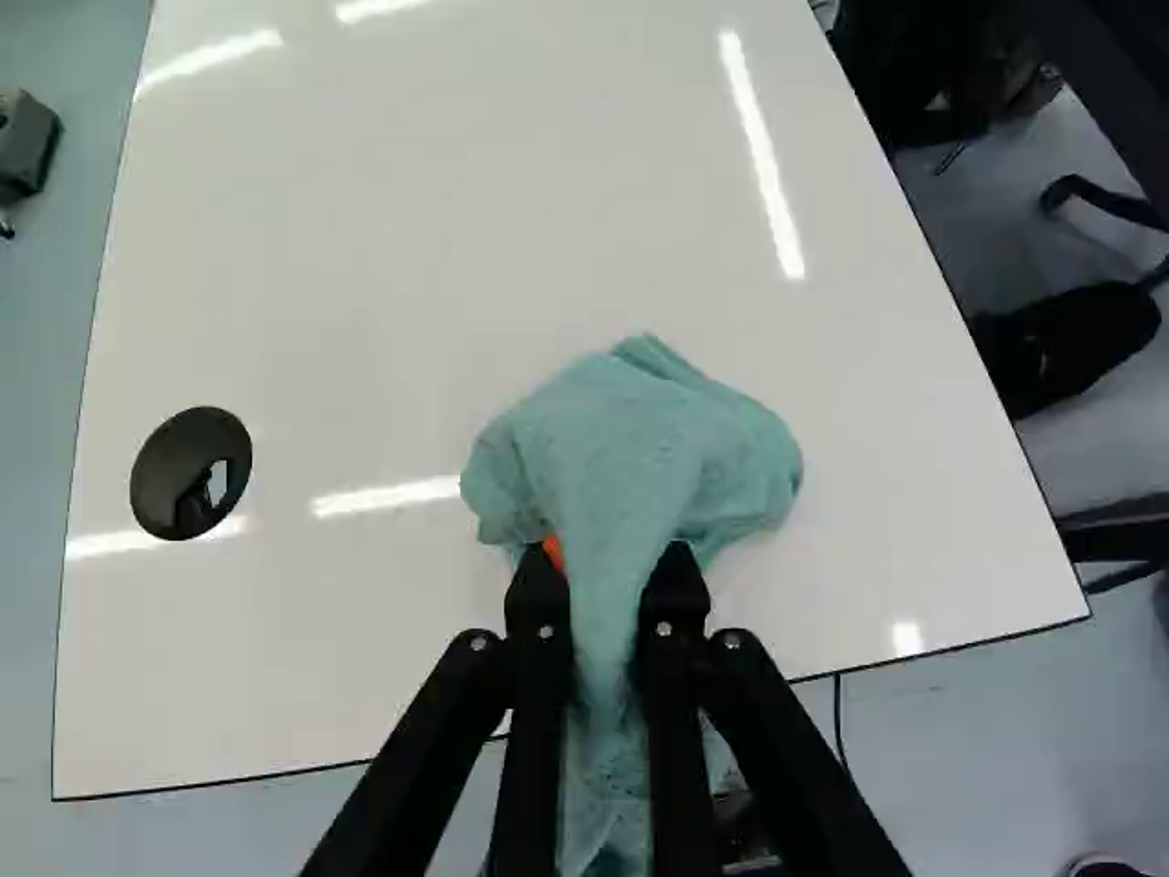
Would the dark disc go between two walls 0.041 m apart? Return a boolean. false
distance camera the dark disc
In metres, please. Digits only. 0.275
